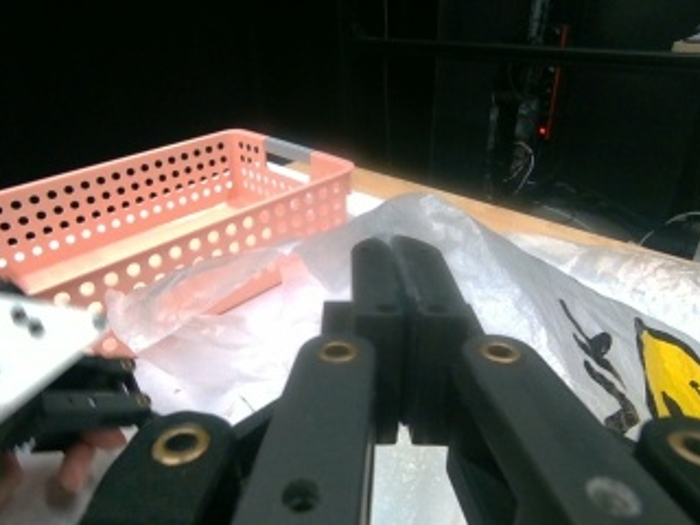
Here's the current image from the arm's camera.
Prompt: Say how far the spot at pixel 324,182 is from the salmon-pink plastic basket near 141,208. I need it in millimetres.
Response: 227

Prompt: Can you tell me whether the spot at pixel 75,434 or the salmon-pink plastic basket near 141,208 is closer to the camera?
Response: spot at pixel 75,434

Prompt: What's the range from the camera to the spot at pixel 292,119? I need it in millimetres.
Response: 1547

Prompt: Work out how far the spot at pixel 53,215 is from the camera's viewpoint. I need it in millimetres.
Response: 450

Prompt: is the spot at pixel 278,313 behind the spot at pixel 609,173 depth-wise
Answer yes or no.
Response: No.

